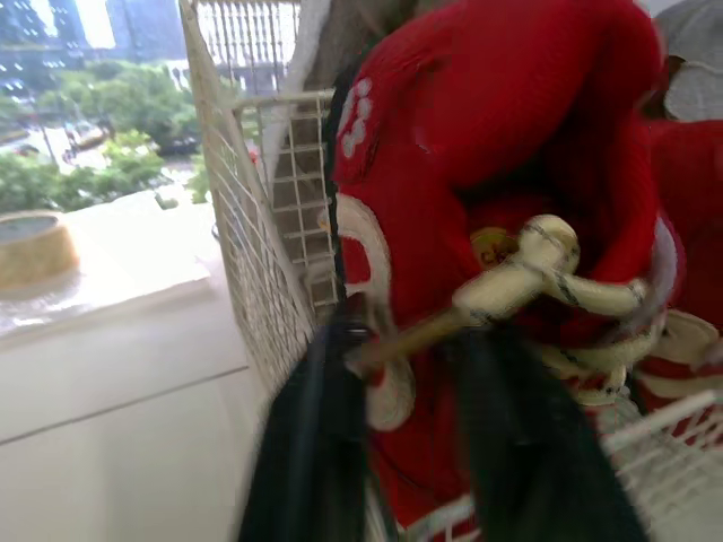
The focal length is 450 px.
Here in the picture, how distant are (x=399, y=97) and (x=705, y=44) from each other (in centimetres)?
18.4

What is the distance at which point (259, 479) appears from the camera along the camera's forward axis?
61mm

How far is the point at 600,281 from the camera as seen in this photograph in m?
0.077

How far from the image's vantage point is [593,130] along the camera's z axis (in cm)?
8.8

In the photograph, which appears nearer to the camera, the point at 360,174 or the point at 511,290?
the point at 511,290

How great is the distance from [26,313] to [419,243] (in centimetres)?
39.0

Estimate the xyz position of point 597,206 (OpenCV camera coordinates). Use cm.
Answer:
(5.0, -1.4, 9.4)

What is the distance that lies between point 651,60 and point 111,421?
304mm

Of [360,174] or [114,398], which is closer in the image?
[360,174]

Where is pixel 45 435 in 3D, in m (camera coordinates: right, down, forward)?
(-0.186, 0.096, 0.256)

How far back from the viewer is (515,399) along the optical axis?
0.065 metres

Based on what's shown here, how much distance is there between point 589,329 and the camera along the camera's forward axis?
8.1 cm

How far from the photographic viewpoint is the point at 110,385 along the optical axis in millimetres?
290

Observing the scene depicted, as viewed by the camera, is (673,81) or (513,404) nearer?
(513,404)

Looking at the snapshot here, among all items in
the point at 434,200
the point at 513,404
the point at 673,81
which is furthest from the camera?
the point at 673,81

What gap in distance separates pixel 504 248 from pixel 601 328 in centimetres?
2.6

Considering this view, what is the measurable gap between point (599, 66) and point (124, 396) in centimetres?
30.5

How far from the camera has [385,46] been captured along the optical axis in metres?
0.094

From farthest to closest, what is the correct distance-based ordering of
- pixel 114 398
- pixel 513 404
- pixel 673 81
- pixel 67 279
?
pixel 67 279
pixel 114 398
pixel 673 81
pixel 513 404

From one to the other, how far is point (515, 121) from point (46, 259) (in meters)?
0.424

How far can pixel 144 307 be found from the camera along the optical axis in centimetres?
36.8

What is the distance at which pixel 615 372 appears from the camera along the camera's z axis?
0.288 feet

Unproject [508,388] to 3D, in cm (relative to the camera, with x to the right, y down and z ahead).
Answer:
(2.1, 1.7, 6.5)
